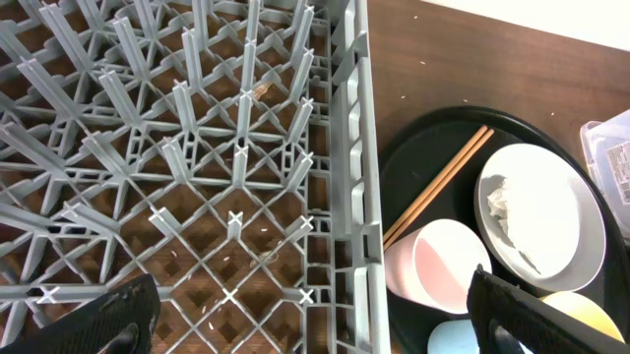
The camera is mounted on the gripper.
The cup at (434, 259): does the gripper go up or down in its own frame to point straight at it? Down
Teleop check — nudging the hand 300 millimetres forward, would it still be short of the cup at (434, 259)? Nope
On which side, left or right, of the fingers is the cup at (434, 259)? Right
